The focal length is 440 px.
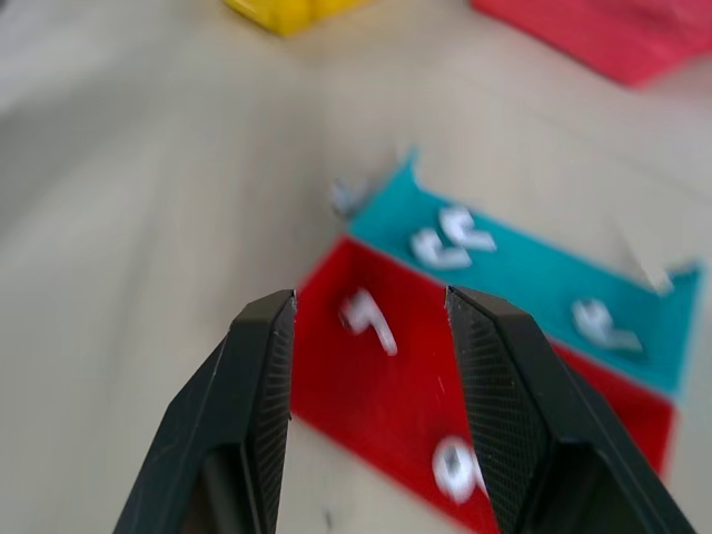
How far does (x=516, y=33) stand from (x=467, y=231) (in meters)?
0.260

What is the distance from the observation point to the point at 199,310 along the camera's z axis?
22.2cm

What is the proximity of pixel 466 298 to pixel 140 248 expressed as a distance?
0.209 meters

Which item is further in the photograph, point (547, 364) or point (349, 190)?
point (349, 190)

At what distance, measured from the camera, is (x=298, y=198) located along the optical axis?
264 mm

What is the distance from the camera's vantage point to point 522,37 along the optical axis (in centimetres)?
40.3

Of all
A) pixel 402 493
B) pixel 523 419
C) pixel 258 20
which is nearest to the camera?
pixel 523 419

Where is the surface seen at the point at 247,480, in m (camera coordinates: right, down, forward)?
(-0.014, 0.030, 0.061)

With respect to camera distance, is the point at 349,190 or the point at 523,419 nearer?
the point at 523,419

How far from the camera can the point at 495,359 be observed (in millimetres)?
73

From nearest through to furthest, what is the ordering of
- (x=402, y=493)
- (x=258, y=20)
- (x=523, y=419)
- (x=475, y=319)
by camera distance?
(x=523, y=419)
(x=475, y=319)
(x=402, y=493)
(x=258, y=20)

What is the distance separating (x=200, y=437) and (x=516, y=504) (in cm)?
4.8

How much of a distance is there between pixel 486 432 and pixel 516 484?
1.2 centimetres

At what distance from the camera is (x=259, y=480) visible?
0.063 metres

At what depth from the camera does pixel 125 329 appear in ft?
0.719

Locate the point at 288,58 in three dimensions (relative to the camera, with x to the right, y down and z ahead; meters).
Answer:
(-0.050, -0.169, 0.356)

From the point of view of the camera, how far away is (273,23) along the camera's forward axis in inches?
14.73

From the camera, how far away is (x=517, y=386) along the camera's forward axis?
6.4cm

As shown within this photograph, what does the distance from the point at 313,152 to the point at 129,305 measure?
0.476 ft

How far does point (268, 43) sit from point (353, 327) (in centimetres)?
27.5

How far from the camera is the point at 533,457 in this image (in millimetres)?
61

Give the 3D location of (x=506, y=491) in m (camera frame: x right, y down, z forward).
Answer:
(0.025, 0.036, 0.069)

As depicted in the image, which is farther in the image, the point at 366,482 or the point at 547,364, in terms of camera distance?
the point at 366,482
